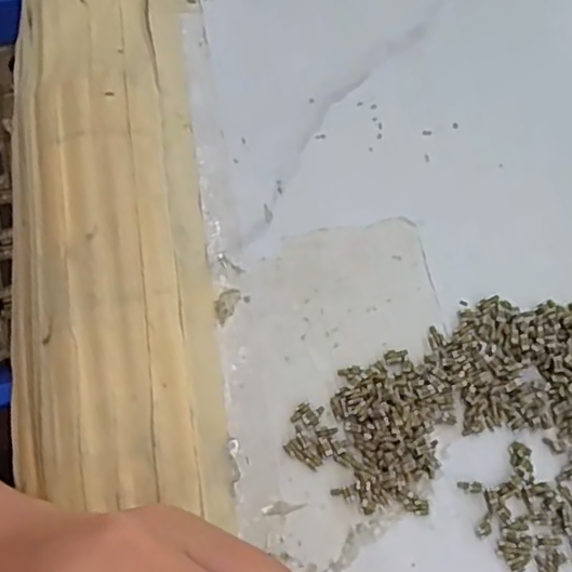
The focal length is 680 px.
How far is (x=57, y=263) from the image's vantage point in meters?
0.256

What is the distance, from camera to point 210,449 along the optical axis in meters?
0.234

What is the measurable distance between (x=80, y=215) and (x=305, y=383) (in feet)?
0.352

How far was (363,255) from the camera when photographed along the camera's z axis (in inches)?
10.70

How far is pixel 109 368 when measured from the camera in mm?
240

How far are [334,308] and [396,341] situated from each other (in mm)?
27

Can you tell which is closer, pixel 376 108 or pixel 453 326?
pixel 453 326

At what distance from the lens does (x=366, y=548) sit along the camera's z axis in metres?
0.225

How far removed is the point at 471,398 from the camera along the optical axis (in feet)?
0.803

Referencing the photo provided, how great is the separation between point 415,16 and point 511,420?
188 millimetres

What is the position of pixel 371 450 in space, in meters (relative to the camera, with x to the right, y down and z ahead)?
(0.030, 0.059, 0.234)

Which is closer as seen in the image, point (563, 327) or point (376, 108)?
point (563, 327)

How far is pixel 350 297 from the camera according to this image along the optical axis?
0.263 m

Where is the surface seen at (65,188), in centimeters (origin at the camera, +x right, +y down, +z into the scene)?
(-8.7, -3.6, 27.0)

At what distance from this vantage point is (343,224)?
27.7 cm

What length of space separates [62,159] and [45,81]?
4.2 centimetres

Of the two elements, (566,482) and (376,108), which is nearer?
(566,482)

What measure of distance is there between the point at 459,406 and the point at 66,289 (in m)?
0.151

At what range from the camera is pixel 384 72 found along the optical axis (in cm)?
30.9

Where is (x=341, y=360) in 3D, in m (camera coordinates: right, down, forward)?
(0.021, 0.030, 0.253)
